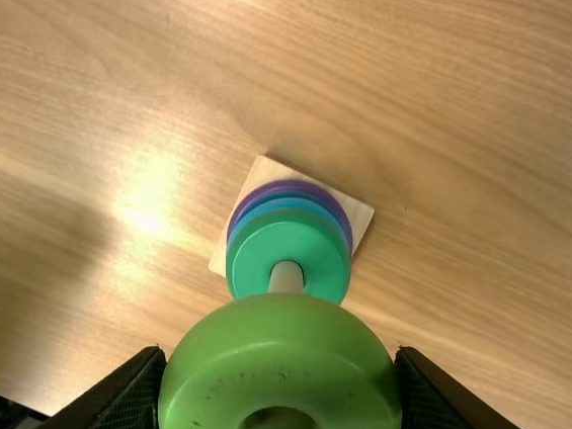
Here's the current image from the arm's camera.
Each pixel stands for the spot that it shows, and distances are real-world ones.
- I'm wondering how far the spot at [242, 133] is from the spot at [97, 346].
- My estimate is 195 mm.
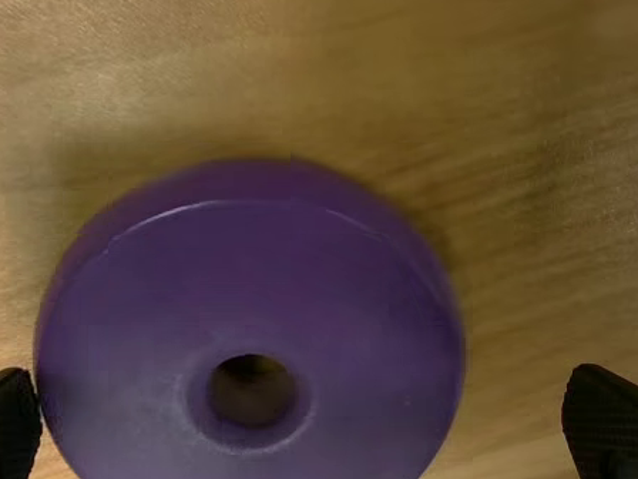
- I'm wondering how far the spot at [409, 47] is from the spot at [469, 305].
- My estimate is 53 mm.
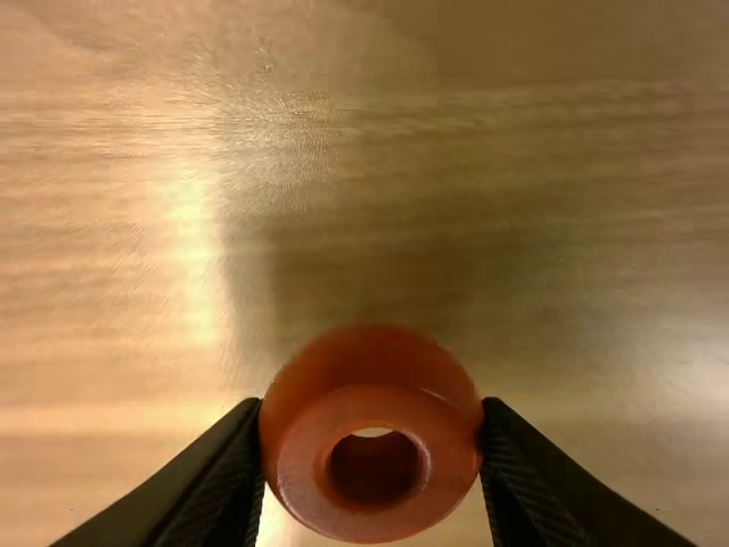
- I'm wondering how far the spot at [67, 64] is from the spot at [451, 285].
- My estimate is 89 mm.
